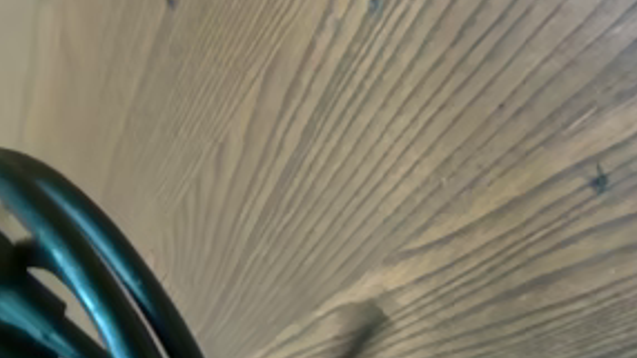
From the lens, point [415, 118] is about 0.312 metres away.
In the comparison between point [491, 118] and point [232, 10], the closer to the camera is point [491, 118].
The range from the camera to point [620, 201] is 0.248 metres.
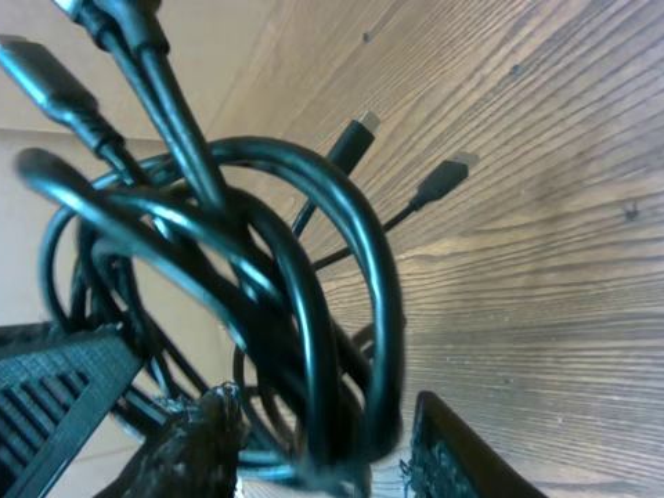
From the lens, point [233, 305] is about 0.089 metres away.
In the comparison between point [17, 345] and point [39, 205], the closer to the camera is point [17, 345].
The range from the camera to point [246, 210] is 0.094 metres.
